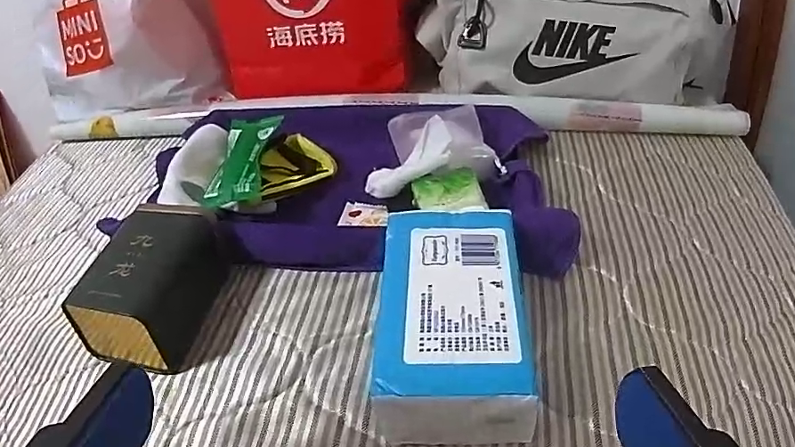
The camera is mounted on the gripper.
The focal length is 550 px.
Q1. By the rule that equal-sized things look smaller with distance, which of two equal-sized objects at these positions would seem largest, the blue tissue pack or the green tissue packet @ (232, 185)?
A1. The blue tissue pack.

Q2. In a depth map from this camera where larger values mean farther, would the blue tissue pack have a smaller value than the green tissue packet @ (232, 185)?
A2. Yes.

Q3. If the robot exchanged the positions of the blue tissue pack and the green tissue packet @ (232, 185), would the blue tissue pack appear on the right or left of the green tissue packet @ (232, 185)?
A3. Left.

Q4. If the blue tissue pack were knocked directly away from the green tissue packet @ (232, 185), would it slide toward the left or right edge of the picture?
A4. Right.

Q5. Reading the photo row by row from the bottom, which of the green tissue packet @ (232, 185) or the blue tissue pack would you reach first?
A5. The blue tissue pack.

